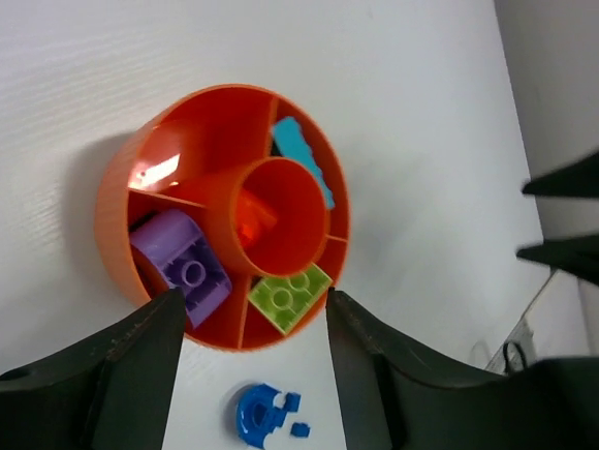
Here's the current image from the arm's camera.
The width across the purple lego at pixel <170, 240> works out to 3 centimeters.
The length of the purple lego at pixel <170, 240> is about 6 centimeters.
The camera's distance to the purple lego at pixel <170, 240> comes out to 20 centimeters.
